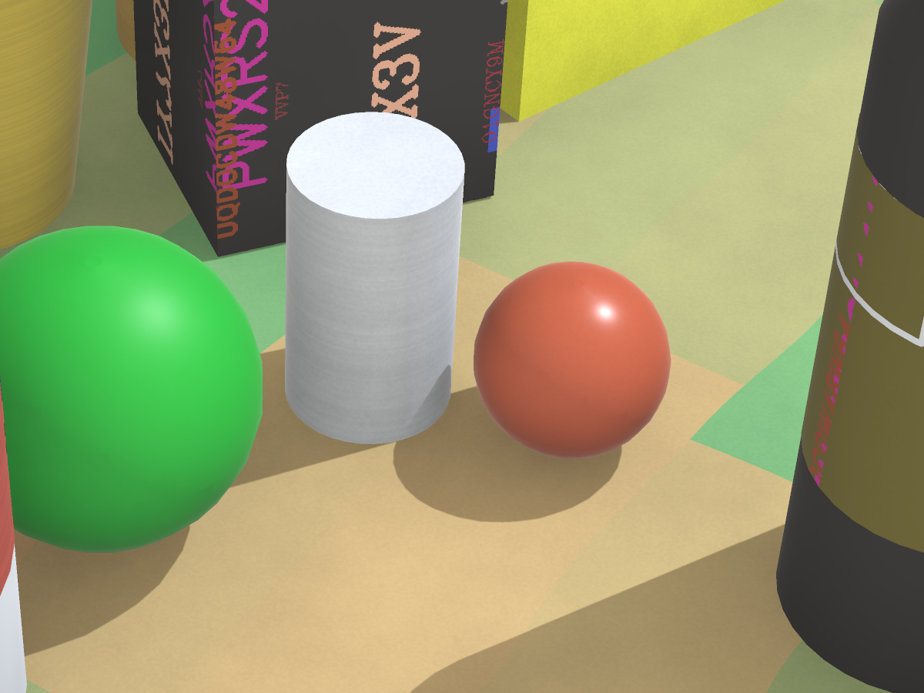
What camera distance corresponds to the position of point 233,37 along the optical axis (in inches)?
22.80

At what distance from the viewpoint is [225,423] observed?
0.514m

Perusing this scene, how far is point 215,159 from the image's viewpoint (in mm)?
599

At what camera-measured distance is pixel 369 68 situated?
0.600 metres

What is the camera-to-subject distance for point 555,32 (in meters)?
0.657

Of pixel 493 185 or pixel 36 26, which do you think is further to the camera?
pixel 493 185

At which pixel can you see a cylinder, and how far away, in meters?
(371, 275), 0.541 meters

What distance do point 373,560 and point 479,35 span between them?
0.443ft

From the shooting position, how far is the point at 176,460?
1.664 ft

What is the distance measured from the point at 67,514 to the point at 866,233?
0.164m

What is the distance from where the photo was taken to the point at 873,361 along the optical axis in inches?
18.89

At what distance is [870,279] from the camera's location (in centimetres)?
47.2

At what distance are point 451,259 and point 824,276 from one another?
0.115 m

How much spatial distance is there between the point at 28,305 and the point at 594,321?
11.9cm

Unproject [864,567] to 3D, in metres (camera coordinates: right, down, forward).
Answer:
(0.079, 0.043, 0.508)

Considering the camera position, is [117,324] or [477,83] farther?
[477,83]

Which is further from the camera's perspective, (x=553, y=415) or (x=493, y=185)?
(x=493, y=185)

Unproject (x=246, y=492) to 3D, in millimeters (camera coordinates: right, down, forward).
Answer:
(-46, 31, 558)
